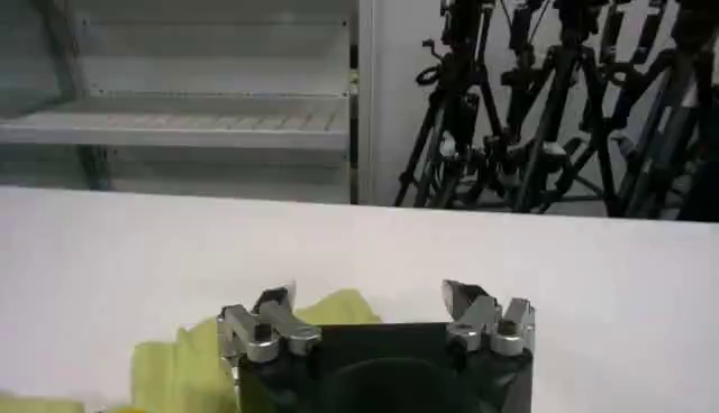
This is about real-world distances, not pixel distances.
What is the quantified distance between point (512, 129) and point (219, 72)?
876mm

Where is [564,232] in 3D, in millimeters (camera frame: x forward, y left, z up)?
(341, -185, -18)

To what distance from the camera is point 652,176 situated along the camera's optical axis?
0.88 m

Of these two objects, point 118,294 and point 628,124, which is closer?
point 118,294

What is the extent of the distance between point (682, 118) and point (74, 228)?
1192 millimetres

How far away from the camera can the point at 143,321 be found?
0.24 m

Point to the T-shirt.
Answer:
(180, 360)

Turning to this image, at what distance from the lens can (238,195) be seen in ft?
4.29

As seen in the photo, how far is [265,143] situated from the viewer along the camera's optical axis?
81.7cm

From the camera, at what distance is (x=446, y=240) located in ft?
1.08

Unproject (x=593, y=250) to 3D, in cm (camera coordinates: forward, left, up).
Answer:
(31.7, -19.7, -3.2)

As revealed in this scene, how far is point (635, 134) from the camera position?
110.7 centimetres

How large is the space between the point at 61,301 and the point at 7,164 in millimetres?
1180

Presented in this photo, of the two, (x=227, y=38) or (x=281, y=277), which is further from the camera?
(x=227, y=38)

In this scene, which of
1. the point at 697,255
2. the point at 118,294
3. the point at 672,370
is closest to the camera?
the point at 672,370

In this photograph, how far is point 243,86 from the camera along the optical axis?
1157 millimetres

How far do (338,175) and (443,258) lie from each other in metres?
0.97

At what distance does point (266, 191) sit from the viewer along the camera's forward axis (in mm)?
1296
